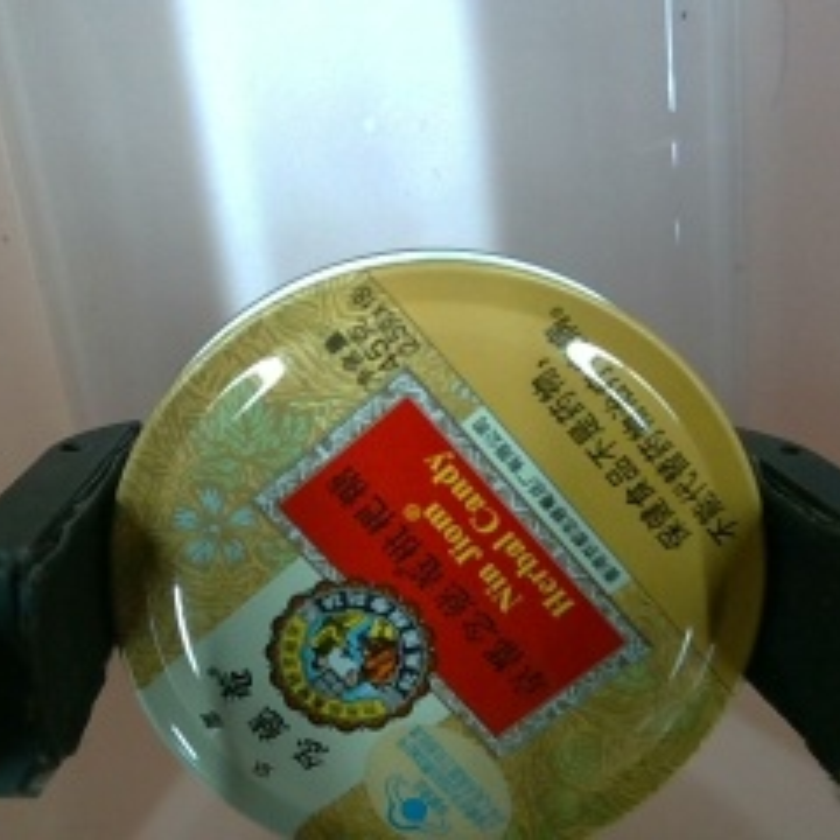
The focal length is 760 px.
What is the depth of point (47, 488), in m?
0.078
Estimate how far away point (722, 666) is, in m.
0.072
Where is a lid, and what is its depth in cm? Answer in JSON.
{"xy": [439, 533], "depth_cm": 6.9}
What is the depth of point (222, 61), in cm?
14.5
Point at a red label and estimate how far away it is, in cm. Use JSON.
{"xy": [397, 512], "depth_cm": 6.9}
